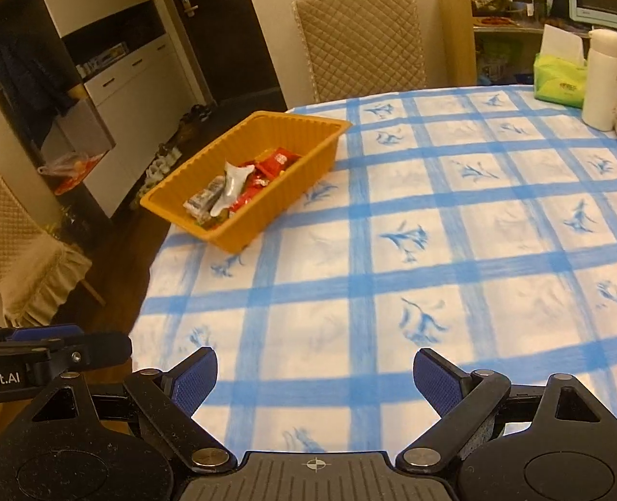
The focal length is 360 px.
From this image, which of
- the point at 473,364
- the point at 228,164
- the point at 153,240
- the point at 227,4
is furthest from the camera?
the point at 227,4

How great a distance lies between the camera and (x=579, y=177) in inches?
15.75

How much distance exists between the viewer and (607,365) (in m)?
0.232

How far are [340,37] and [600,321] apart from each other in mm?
1211

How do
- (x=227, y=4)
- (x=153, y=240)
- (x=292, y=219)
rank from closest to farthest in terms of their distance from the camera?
1. (x=292, y=219)
2. (x=153, y=240)
3. (x=227, y=4)

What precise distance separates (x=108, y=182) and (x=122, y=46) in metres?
1.239

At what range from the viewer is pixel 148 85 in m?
2.380

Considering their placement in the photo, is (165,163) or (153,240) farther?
(165,163)

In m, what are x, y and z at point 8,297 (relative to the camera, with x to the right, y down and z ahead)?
(-1.381, 0.194, 1.220)

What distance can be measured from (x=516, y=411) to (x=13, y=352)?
0.181m

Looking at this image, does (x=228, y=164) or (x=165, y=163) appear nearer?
(x=228, y=164)

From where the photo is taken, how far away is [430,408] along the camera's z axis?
0.267m

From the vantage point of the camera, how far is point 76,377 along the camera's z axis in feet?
0.255

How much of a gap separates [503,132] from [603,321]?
36.9 cm

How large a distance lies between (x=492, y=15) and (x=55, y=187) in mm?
2483

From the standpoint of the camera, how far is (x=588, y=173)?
1.313 ft

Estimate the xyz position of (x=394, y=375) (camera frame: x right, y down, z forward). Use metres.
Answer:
(0.076, 0.109, 0.297)

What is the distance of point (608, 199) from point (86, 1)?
281.8cm

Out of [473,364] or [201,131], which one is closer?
[473,364]

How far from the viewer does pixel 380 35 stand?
3.636ft

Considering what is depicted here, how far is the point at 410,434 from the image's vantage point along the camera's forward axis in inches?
10.08

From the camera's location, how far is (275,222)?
1.605ft

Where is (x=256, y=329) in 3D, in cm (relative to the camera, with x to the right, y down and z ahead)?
(-5.5, 8.3, 37.2)
